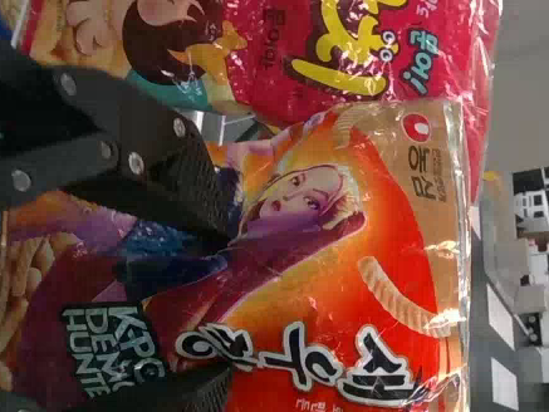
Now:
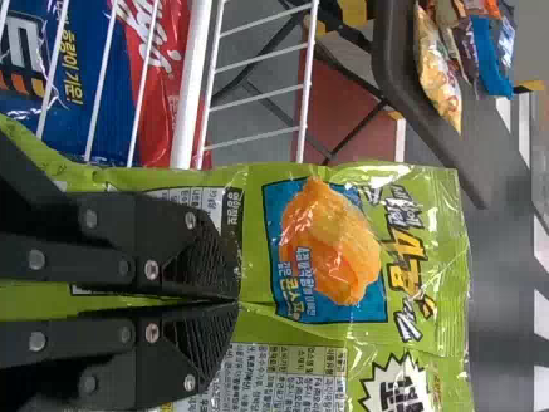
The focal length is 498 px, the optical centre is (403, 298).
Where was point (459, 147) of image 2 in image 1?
hidden
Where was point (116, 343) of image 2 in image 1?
on the gripper
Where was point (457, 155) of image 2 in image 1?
hidden
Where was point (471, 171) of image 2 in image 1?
hidden
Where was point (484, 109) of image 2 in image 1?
hidden
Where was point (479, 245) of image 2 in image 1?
hidden
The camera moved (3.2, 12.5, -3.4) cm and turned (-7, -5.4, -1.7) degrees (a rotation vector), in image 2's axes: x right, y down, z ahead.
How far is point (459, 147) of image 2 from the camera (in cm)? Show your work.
Match in image 1: hidden, so can't triangulate
Depth by eye ≈ 129.2 cm
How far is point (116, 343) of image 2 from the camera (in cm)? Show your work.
Match in image 1: it moves with the camera, so can't triangulate
Depth by eye ≈ 11.8 cm
